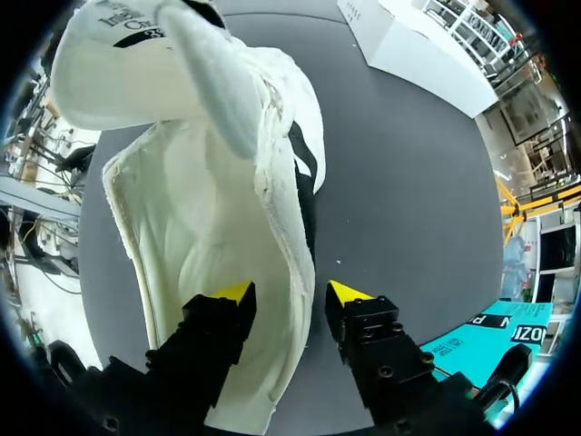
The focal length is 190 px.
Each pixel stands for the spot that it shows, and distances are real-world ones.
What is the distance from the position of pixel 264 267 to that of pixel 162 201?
109 millimetres

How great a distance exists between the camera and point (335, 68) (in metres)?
0.203

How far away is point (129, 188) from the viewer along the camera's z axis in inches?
5.14

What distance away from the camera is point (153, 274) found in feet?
0.427

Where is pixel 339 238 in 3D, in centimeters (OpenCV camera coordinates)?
(4.1, 2.1, 16.3)

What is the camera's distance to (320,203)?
0.546ft

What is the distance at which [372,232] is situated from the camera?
0.167 m

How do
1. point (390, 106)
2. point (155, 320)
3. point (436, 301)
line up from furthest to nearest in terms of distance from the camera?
1. point (390, 106)
2. point (436, 301)
3. point (155, 320)

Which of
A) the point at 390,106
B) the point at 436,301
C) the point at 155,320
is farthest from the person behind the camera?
the point at 390,106

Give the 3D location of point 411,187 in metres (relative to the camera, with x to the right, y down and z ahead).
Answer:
(0.132, -0.030, 0.182)

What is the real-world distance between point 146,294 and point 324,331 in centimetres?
16.3

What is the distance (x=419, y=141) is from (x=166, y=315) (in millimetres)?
340

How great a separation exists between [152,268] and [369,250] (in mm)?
195

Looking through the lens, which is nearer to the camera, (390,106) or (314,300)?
(314,300)

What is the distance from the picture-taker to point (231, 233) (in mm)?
149

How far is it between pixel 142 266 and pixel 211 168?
10.9cm

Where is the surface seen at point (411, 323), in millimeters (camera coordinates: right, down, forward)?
(131, 120, 156)

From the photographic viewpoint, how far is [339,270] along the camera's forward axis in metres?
0.158

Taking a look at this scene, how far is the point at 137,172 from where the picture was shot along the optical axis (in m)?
0.137

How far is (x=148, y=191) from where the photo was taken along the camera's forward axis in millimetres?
141

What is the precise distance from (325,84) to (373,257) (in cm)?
20.2

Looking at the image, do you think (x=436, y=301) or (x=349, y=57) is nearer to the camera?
(x=436, y=301)

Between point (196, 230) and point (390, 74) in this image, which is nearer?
point (196, 230)
